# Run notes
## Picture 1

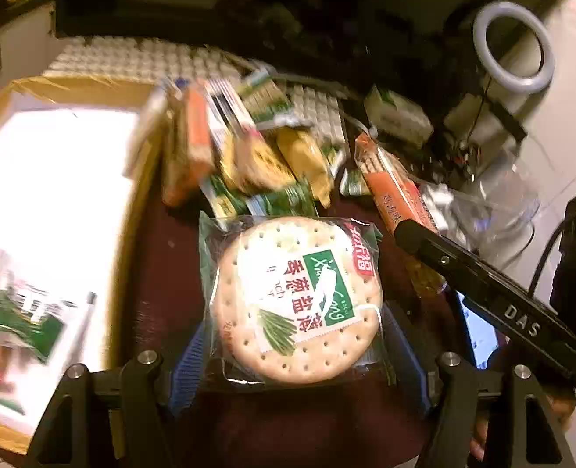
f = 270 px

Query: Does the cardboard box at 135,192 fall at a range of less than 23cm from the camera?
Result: Yes.
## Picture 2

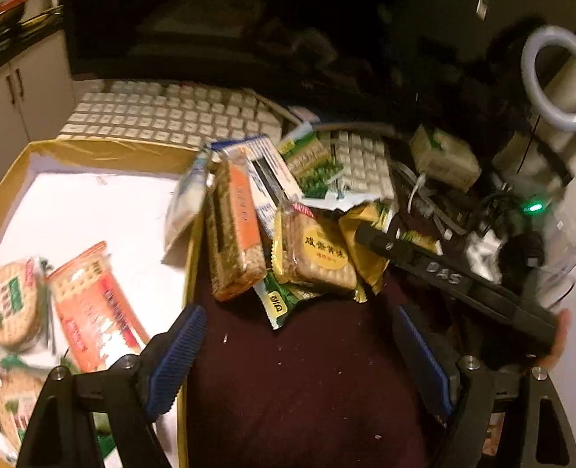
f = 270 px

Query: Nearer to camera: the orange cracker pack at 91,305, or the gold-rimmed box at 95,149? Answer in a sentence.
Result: Of the orange cracker pack at 91,305 and the gold-rimmed box at 95,149, the one in front from the camera's view is the orange cracker pack.
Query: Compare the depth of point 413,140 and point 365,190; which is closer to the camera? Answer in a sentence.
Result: Checking point 413,140 against point 365,190, the one with less depth is point 365,190.
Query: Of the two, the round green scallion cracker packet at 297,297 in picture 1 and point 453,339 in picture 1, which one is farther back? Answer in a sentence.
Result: Between point 453,339 in picture 1 and the round green scallion cracker packet at 297,297 in picture 1, the one that lies farther from the camera is point 453,339 in picture 1.
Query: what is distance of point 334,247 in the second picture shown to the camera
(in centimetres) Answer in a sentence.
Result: The camera depth at point 334,247 in the second picture shown is 22.9cm.
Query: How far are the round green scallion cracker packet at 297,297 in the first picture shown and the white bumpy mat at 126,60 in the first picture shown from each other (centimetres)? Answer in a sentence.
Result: The segment joining the round green scallion cracker packet at 297,297 in the first picture shown and the white bumpy mat at 126,60 in the first picture shown has a length of 34.7cm.
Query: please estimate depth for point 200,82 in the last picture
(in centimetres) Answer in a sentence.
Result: From the lens, point 200,82 in the last picture is about 29.9cm away.
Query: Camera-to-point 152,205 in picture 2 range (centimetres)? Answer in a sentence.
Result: The estimated depth of point 152,205 in picture 2 from the camera is 23.1cm.
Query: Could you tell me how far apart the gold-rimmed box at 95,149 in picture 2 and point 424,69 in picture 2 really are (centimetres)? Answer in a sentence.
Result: The segment joining the gold-rimmed box at 95,149 in picture 2 and point 424,69 in picture 2 has a length of 39.5cm.
